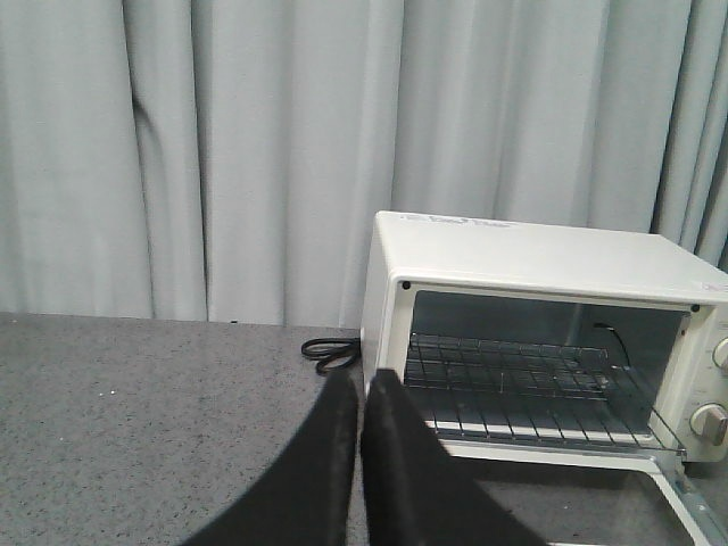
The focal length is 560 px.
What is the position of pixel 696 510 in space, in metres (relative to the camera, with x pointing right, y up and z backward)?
(0.289, -0.228, -0.488)

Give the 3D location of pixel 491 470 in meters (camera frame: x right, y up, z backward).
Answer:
(0.124, -0.217, -0.548)

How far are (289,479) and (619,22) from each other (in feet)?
2.578

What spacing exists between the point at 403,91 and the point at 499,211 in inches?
8.45

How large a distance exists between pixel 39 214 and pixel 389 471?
77.8 centimetres

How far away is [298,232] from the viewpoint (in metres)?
0.759

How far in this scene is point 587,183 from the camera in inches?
29.81

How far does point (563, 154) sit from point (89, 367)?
2.105 ft

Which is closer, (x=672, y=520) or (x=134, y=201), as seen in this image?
(x=672, y=520)

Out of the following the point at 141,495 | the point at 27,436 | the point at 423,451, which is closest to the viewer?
the point at 423,451

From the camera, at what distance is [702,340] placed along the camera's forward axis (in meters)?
0.512

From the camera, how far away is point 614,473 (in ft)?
1.837

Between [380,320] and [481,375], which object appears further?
[481,375]

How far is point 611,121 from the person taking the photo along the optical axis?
0.754m

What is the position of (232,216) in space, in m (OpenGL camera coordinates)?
(-0.173, 0.041, -0.729)

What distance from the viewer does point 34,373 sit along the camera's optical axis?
629 millimetres

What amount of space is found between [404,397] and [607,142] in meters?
0.761

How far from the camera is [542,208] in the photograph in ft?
2.497

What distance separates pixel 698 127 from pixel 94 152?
0.783m

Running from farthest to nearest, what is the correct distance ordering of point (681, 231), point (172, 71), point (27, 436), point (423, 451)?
1. point (681, 231)
2. point (172, 71)
3. point (27, 436)
4. point (423, 451)

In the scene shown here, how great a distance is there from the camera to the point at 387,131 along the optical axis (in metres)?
0.711

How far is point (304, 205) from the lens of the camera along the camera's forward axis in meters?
0.746

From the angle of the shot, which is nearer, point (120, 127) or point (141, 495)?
point (141, 495)
